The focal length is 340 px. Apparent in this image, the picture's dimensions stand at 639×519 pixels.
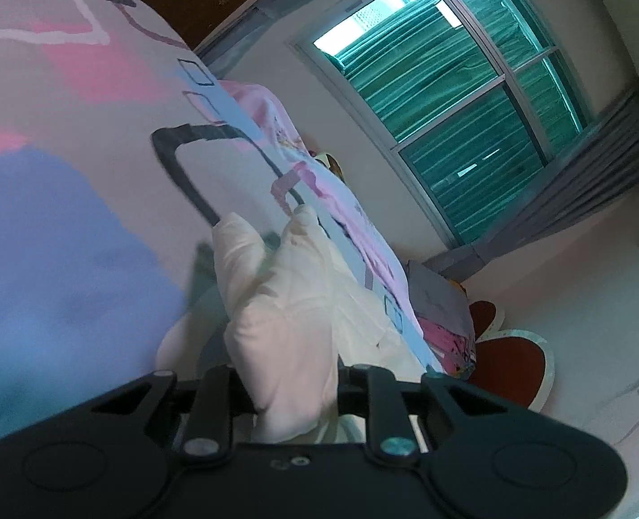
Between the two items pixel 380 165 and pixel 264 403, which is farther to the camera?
pixel 380 165

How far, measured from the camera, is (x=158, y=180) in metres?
0.251

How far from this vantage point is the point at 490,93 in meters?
1.557

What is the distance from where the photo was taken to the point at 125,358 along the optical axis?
0.150m

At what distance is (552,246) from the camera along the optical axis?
1829 millimetres

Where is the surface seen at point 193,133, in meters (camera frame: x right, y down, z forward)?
(-0.141, -0.144, 0.340)

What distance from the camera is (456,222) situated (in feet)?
6.310

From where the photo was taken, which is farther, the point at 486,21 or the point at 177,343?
the point at 486,21

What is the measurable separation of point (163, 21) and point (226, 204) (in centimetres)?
46.3

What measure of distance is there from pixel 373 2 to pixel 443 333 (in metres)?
1.767

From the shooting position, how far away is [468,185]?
182.0cm

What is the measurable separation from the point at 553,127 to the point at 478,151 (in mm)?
590

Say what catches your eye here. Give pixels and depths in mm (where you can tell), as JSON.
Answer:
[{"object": "window", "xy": [457, 102]}, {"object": "white garment", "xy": [291, 327]}, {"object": "red-and-white floor mat", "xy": [511, 363], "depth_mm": 1466}, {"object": "patterned bed sheet", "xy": [62, 192], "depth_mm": 162}]

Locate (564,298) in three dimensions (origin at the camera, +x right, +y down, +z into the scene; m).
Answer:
(1.445, 0.212, 1.565)

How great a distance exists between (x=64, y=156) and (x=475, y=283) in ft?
7.118

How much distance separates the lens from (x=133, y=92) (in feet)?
0.917

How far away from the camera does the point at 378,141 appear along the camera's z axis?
1708 mm
